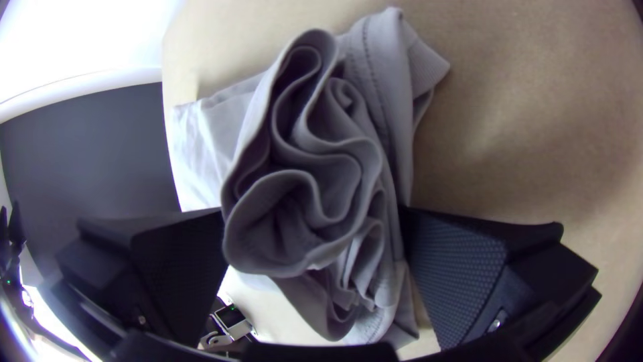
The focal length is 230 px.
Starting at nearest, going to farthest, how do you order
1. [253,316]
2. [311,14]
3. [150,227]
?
[150,227] → [311,14] → [253,316]

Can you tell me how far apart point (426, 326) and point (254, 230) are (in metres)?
0.125

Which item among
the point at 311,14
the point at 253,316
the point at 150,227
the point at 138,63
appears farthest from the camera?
the point at 138,63

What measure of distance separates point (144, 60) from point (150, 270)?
804 millimetres

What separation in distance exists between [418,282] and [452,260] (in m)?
0.028

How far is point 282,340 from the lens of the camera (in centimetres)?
29.8

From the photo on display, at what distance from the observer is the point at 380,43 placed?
0.236ft

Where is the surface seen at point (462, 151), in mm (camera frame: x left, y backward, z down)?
(-59, -83, -1)

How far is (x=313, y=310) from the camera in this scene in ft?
0.275

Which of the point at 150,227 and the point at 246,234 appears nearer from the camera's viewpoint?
the point at 150,227

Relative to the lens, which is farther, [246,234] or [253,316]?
[253,316]

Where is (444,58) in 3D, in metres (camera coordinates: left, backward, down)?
(-0.051, -0.079, -0.039)

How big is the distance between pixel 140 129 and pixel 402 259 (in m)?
1.555

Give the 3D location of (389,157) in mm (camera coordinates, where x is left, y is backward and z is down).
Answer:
(-26, -85, 2)

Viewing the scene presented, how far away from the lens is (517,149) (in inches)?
2.59

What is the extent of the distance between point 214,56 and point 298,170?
7.87 inches

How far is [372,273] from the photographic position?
0.267 feet

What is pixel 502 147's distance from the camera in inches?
2.77

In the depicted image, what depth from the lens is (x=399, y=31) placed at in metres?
0.068

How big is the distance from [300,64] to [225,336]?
579 millimetres

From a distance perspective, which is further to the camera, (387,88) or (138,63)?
(138,63)

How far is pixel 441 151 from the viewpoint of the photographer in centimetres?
8.9

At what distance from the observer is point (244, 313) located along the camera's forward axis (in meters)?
0.403
